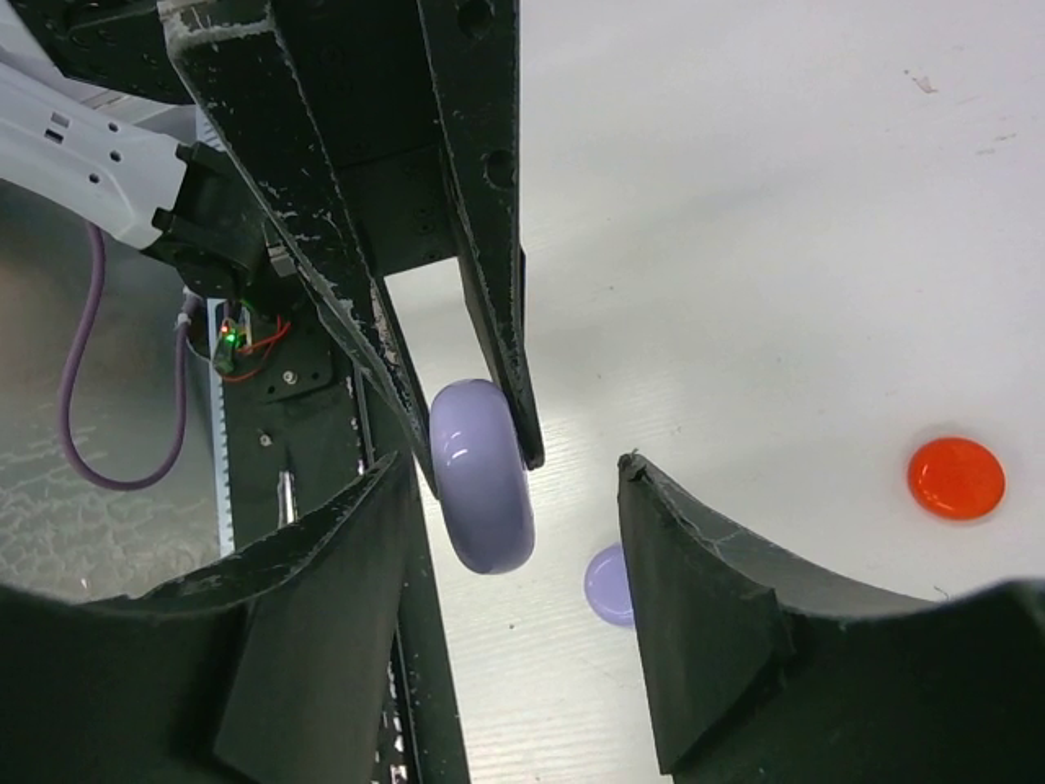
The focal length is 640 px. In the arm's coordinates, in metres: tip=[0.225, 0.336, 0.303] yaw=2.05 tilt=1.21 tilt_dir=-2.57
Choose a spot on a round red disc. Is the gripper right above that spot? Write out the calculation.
Round red disc: pixel (956, 477)
Where the gripper would land: (514, 466)
Offset right in the image ≈ 0.200 m
Offset up in the image ≈ 0.037 m
Image right, in the arm's axes = (cos(yaw), sin(yaw)) = (cos(2.05), sin(2.05)) = (-0.461, 0.887)
Image up, in the arm's axes = (-sin(yaw), cos(yaw)) = (-0.887, -0.461)
Move = offset right * image right + offset up * image up = 0.200 * (-0.461, 0.887) + 0.037 * (-0.887, -0.461) = (-0.125, 0.160) m
New position = tip + move = (0.225, 0.336) + (-0.125, 0.160) = (0.100, 0.496) m
Distance to move = sqrt((-0.125)^2 + 0.160^2) = 0.203 m
Lined up (within 0.02 m)? 0.203 >= 0.02, so no
